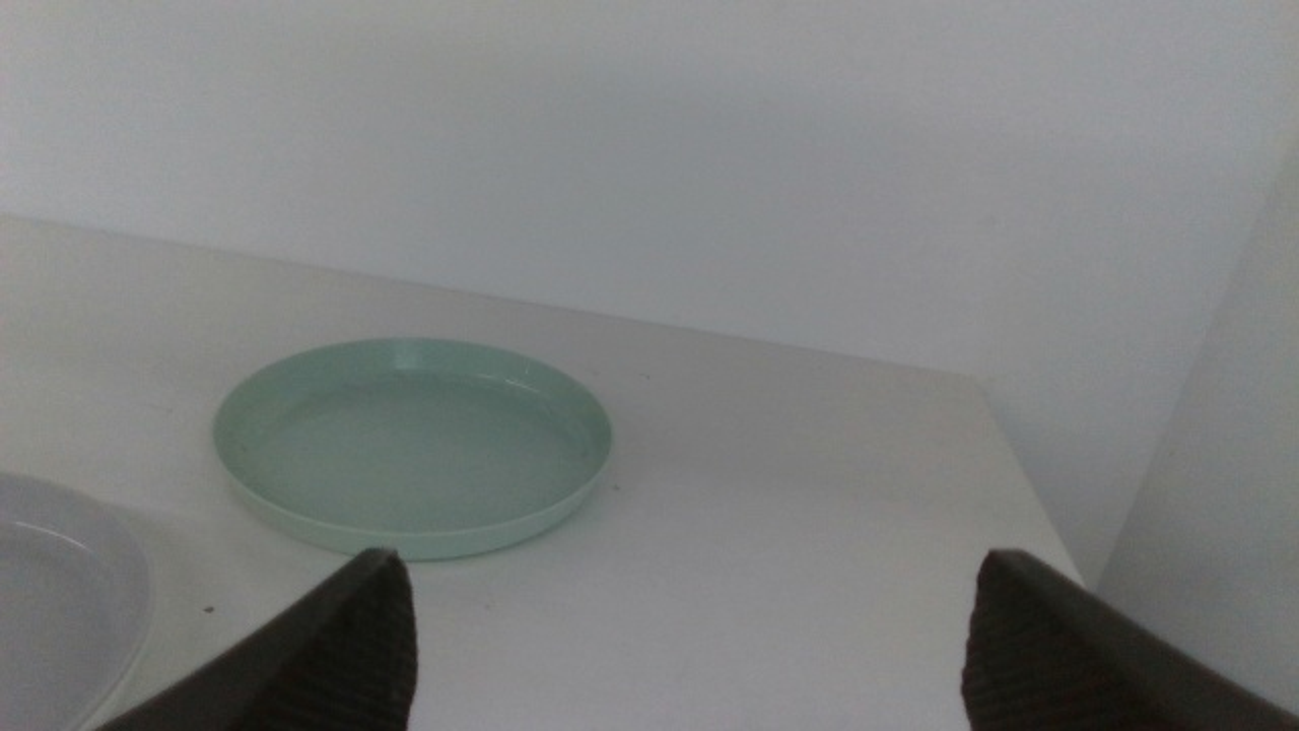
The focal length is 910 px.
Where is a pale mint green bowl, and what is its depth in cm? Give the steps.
Pixel: (417, 445)
Edges: (218, 449), (609, 449)
Size in pixels = 609 - 218 = 391 px
Actual size: about 17.8 cm
Distance from the camera = focal length * actual size / size in pixels = 910 * 17.8 / 391 = 41.4 cm
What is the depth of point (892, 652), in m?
0.36
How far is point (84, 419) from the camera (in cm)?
43.8
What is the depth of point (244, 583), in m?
0.35
